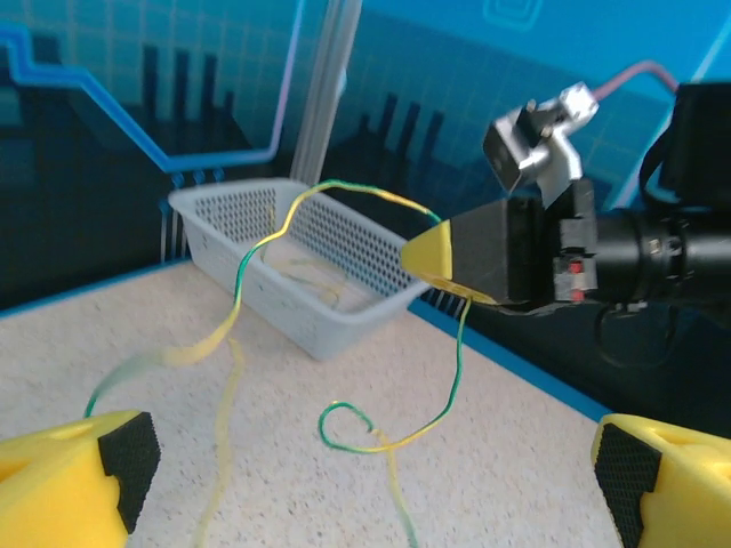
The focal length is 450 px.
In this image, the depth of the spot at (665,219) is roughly 249 mm.
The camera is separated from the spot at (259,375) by 521 mm.
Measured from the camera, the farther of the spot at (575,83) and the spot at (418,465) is the spot at (575,83).
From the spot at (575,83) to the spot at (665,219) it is 412 mm.
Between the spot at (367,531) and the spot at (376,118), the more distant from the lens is the spot at (376,118).
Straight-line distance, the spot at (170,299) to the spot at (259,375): 175 mm.
